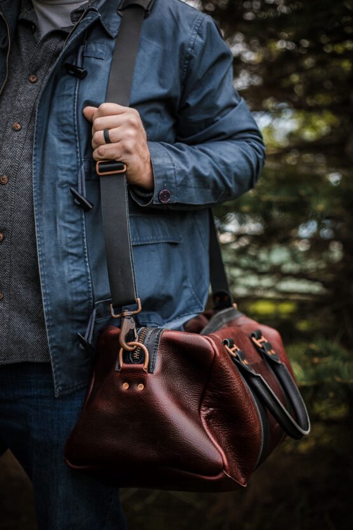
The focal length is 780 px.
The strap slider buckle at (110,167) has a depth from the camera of 46.4 inches.
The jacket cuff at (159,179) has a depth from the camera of 48.1 inches.
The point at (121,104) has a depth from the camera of 47.3 inches.
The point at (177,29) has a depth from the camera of 50.2 inches.
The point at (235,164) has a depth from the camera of 51.5 inches.
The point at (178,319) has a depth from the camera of 50.1 inches.
